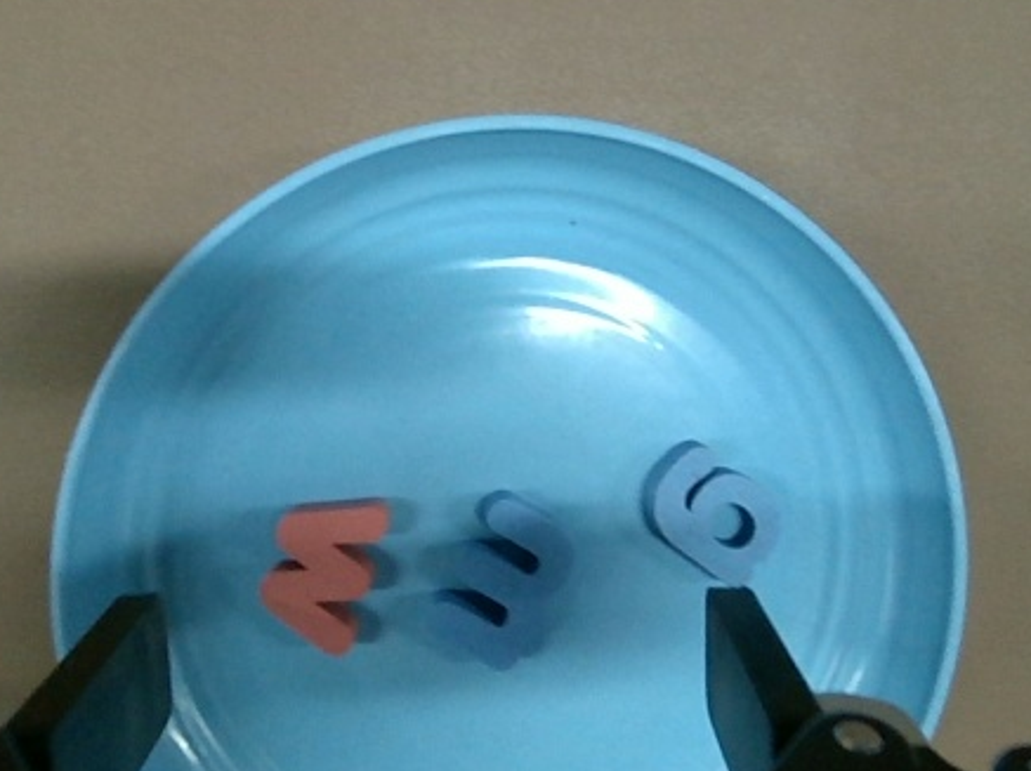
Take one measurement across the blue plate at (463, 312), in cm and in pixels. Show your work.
True size ≈ 19.0 cm
Edges: (67, 475), (956, 475)
Size in pixels = 956 - 67 = 889 px
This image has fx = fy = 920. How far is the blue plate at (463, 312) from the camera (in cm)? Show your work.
Distance from the camera = focal length * true size / size in pixels = 920 * 19.0 / 889 = 19.7 cm
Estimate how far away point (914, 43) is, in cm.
22.3
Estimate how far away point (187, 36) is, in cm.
21.1
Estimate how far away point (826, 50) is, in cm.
22.2
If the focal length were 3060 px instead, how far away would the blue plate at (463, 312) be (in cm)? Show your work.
Distance from the camera = focal length * true size / size in pixels = 3060 * 19.0 / 889 = 65.4 cm
